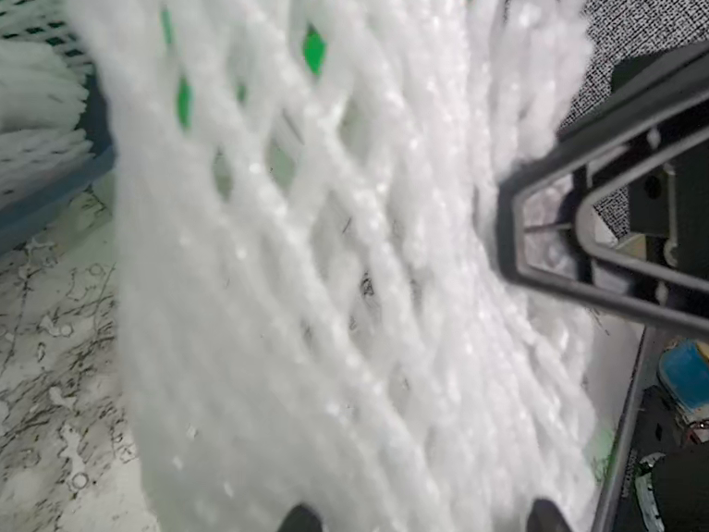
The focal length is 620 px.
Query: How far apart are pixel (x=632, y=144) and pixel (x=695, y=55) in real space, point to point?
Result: Approximately 1.3 in.
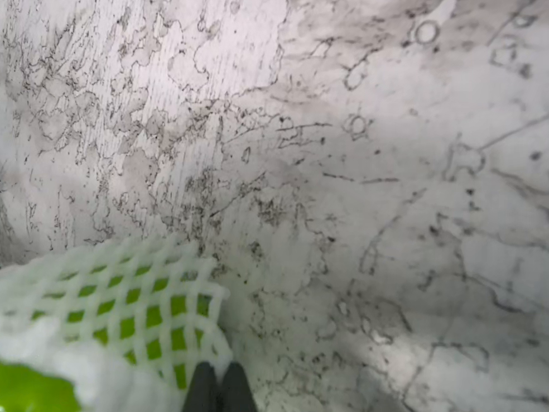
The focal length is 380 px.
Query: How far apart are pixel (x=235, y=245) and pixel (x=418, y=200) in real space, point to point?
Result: Approximately 2.5 in.
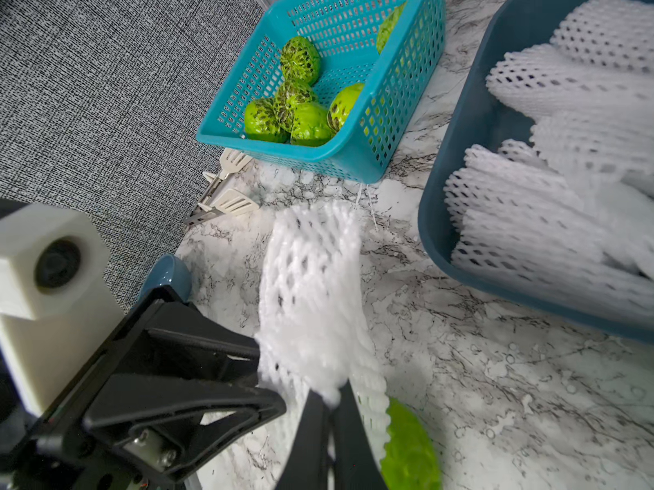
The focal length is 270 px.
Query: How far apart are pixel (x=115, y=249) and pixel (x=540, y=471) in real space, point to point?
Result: Approximately 29.3 in.
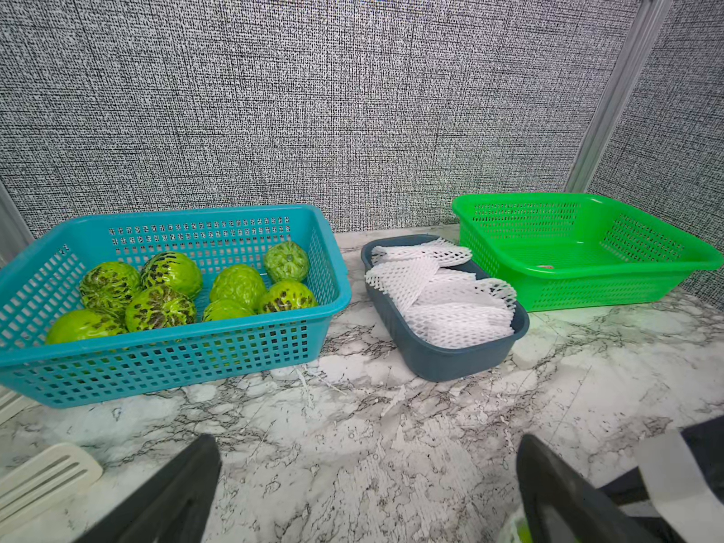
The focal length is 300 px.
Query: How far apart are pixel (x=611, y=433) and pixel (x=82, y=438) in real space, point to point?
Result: Approximately 21.0 in.
